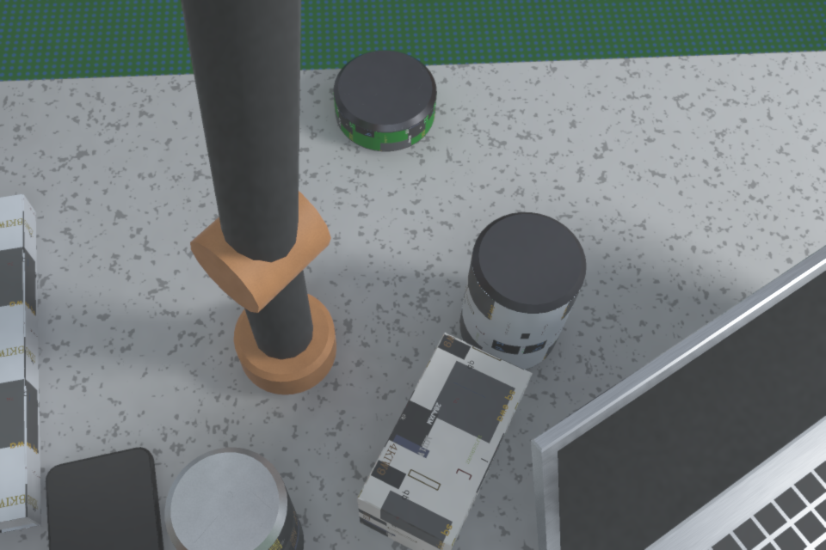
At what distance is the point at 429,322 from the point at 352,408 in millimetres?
88

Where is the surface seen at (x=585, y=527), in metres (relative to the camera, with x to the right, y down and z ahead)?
(0.095, 0.139, 0.482)

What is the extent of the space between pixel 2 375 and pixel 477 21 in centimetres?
158.5

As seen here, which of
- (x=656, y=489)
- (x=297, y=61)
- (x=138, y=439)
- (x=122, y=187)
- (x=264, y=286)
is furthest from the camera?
(x=122, y=187)

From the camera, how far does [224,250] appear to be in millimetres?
466

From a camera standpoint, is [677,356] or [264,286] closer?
[677,356]

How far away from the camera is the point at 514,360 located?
618 mm

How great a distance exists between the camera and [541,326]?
1.864 feet

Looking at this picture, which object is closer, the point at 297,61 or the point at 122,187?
the point at 297,61

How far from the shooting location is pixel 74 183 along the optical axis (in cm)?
70.3

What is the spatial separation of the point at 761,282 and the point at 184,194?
461mm

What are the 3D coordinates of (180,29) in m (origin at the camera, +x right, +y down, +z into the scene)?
(-0.518, -0.547, 1.944)

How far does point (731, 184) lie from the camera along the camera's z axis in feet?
2.371

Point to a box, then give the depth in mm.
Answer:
(442, 447), 538 mm

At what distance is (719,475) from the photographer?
1.836 feet

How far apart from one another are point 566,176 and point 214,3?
48.0cm

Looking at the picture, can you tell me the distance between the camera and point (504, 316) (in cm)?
55.9

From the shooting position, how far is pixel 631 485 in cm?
48.3
